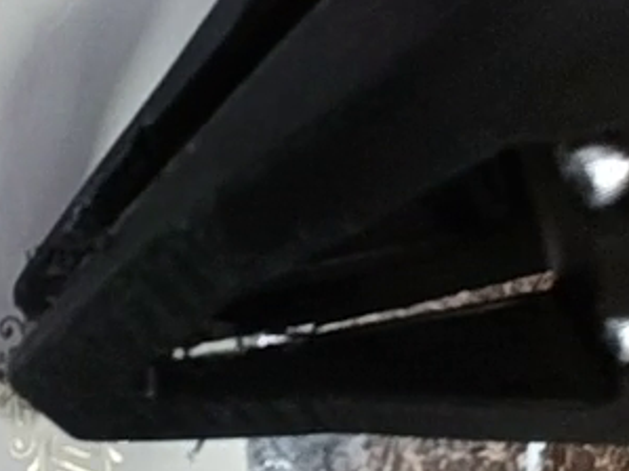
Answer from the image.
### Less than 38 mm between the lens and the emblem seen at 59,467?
Nope

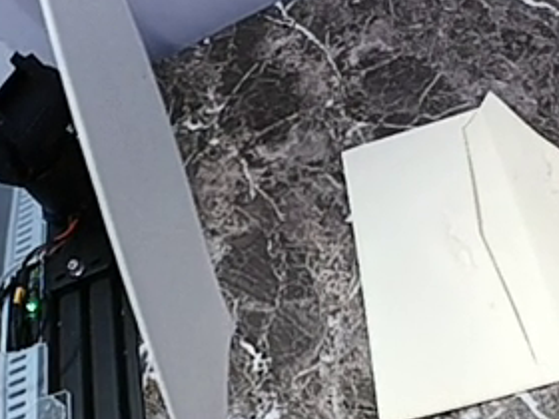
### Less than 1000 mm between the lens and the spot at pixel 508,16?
Yep

